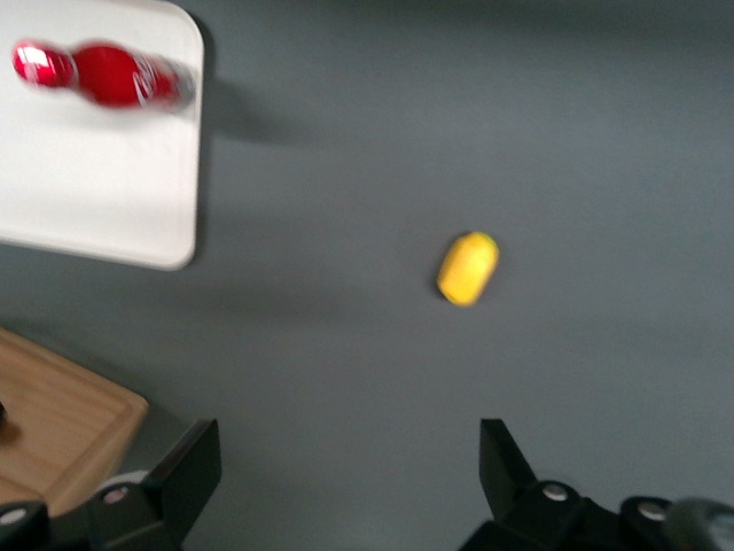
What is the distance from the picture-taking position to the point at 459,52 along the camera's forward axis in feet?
1.429

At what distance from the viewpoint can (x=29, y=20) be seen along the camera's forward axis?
42.5 centimetres

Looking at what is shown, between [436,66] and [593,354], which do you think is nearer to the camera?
[436,66]

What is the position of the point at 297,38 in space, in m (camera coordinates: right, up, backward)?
(-0.073, 0.233, -0.431)

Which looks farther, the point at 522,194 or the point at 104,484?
the point at 104,484

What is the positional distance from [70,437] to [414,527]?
0.462 m

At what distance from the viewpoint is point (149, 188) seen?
0.476 m

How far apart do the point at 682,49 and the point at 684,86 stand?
0.114 ft

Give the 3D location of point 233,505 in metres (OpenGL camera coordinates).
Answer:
(-0.198, -0.327, -0.623)

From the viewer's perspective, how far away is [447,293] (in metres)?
0.478

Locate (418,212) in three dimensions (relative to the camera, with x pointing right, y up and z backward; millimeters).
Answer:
(50, 69, -488)

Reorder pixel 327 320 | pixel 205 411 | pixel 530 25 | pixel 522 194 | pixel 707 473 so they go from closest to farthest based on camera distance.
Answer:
pixel 530 25 < pixel 522 194 < pixel 327 320 < pixel 205 411 < pixel 707 473

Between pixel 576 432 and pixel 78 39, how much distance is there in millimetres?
729

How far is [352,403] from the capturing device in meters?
0.569

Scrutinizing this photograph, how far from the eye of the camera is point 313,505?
624 millimetres

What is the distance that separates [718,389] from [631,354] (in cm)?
13.5

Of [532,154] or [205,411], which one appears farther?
[205,411]

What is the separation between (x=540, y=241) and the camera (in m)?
0.499

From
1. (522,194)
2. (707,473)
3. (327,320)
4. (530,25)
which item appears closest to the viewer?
(530,25)

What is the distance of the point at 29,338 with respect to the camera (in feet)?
1.759

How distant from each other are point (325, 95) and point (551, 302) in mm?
345

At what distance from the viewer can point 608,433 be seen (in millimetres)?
586

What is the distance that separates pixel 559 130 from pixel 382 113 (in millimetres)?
186
